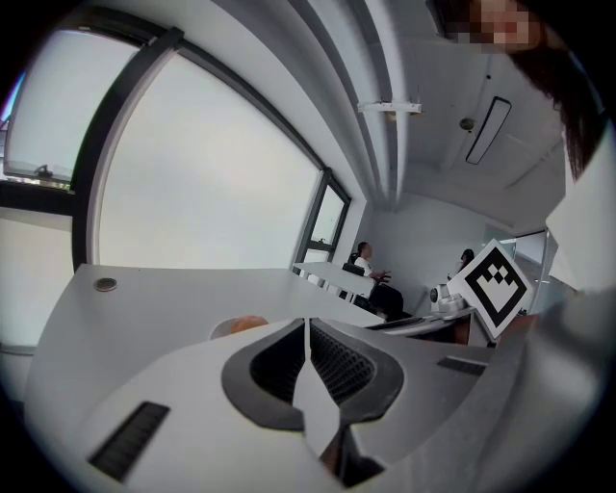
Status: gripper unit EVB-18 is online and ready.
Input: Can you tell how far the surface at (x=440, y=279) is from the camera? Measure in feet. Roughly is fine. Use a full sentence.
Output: The image puts the surface at (x=440, y=279) at a depth of 7 feet.
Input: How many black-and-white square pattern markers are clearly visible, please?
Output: Just one.
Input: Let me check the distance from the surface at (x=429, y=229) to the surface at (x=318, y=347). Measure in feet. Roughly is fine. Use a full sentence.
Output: The Euclidean distance from the surface at (x=429, y=229) to the surface at (x=318, y=347) measures 10 feet.
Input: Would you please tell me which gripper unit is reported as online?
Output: EVB-18
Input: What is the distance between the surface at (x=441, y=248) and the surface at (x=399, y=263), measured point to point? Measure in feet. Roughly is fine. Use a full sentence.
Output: The surface at (x=441, y=248) and the surface at (x=399, y=263) sit about 3 feet from each other.
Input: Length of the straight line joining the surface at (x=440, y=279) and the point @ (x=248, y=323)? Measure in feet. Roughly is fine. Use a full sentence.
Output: The distance of the surface at (x=440, y=279) from the point @ (x=248, y=323) is about 10 feet.
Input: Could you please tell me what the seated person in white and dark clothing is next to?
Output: A light-coloured table by the window.
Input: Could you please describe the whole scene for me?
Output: This is a wide fisheye view of a bright room with pale walls, large dark-framed windows and pipes along the ceiling. A black gripper is in the foreground over a light-coloured table, with a rounded orange item beyond it. People can be seen in the background, and a black-and-white square marker is on the right.
